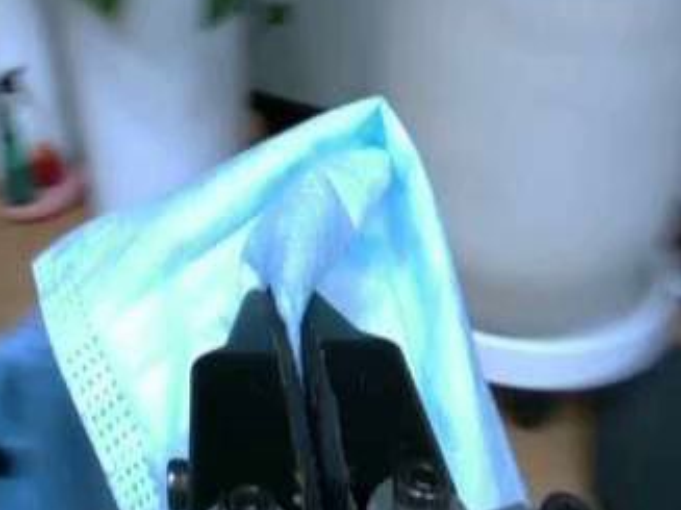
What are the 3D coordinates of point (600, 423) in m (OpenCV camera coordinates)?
(0.314, 0.158, 0.896)

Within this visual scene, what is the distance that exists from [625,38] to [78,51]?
926 millimetres

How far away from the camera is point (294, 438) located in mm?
99

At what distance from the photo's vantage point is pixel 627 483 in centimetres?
82.5

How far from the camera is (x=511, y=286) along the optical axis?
0.880 metres

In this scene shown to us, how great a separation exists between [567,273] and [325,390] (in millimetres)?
803

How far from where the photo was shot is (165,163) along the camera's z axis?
1290 millimetres

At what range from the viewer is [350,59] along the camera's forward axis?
1.557 metres

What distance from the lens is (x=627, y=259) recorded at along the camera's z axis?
88.4cm

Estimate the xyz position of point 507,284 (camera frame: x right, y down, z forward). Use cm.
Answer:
(19.8, 2.8, 87.9)

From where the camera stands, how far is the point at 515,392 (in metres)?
0.955

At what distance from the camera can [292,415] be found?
0.334ft

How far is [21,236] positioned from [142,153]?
0.345 m

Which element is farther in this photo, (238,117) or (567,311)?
(238,117)

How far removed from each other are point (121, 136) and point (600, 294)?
84.8 cm

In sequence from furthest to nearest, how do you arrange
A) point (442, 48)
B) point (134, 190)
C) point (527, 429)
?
point (134, 190) > point (527, 429) > point (442, 48)

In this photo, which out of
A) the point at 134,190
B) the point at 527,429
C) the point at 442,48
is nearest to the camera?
the point at 442,48

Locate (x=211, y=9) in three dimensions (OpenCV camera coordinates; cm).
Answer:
(-20.6, -29.1, 107.2)

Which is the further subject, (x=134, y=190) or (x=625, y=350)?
(x=134, y=190)

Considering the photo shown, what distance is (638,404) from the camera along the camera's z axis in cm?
90.2

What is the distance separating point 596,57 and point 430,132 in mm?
182

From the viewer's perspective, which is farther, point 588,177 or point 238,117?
point 238,117

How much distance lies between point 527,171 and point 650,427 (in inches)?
11.03
